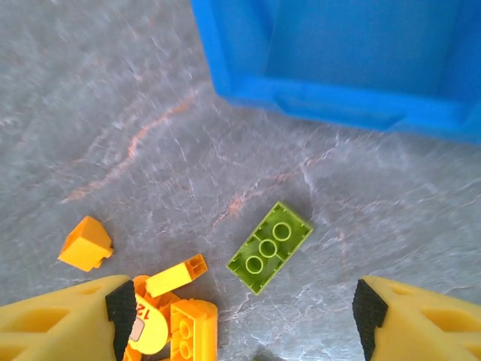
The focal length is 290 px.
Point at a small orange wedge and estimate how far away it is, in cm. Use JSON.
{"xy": [85, 242], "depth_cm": 25.2}
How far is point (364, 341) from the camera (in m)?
0.087
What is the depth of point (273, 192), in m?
0.234
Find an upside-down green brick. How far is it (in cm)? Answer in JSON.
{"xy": [270, 245], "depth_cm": 22.0}
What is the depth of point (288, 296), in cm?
22.9
